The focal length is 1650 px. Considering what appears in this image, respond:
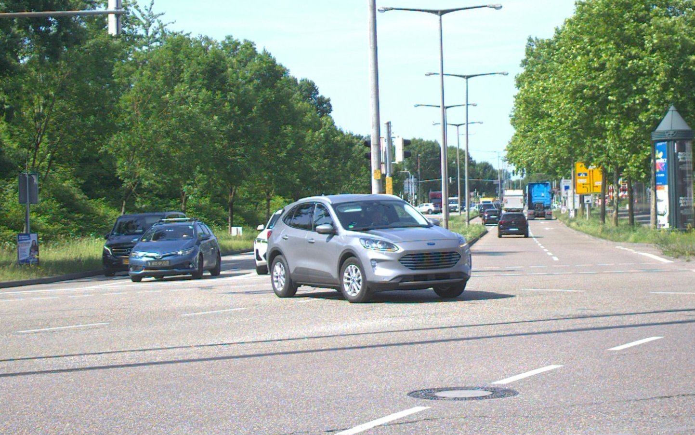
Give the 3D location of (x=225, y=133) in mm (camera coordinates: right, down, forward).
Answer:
(-5427, -3690, 73583)

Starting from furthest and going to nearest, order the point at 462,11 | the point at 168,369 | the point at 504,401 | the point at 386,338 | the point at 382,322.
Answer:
the point at 462,11, the point at 382,322, the point at 386,338, the point at 168,369, the point at 504,401

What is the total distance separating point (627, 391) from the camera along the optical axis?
13.0 meters

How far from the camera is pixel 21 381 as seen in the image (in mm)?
14917

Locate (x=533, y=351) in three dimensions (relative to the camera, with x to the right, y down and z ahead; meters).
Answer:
(1.87, 1.33, 16.54)

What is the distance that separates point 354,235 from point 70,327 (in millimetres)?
5212

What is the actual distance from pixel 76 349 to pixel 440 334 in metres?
4.10

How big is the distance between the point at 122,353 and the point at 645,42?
5719 cm

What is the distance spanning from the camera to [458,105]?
230 feet

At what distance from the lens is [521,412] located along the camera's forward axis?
39.2 ft

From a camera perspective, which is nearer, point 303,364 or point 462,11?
point 303,364

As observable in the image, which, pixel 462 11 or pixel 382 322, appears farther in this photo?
pixel 462 11

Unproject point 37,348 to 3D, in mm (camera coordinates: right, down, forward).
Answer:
(-3486, 1460, 18596)

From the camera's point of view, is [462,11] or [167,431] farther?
[462,11]

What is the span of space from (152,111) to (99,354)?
5455 cm

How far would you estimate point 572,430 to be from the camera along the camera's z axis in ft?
35.8

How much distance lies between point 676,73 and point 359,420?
59736 mm

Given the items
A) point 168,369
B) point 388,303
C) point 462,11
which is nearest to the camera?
point 168,369

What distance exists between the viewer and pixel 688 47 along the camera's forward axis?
6931 centimetres

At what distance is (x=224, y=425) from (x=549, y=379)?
3.62m

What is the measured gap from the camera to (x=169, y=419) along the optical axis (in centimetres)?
1195

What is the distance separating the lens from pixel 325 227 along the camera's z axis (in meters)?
26.2

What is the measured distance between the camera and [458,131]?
70102mm
